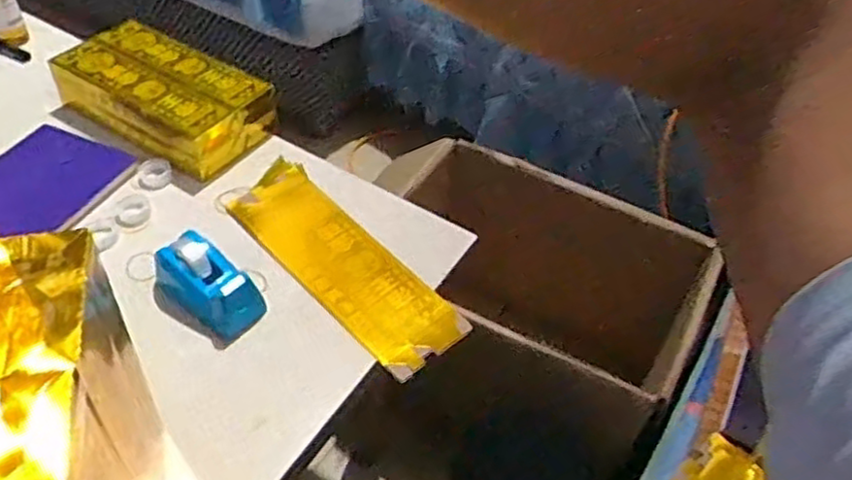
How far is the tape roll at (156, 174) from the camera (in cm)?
82.3
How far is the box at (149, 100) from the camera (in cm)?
87.6
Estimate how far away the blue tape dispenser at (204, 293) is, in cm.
68.3
